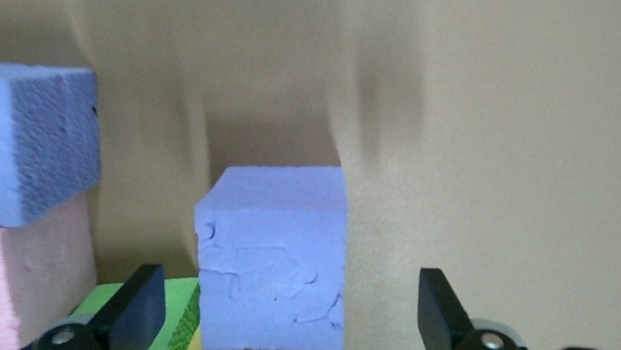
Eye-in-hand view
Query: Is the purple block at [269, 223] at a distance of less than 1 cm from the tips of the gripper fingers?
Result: No.
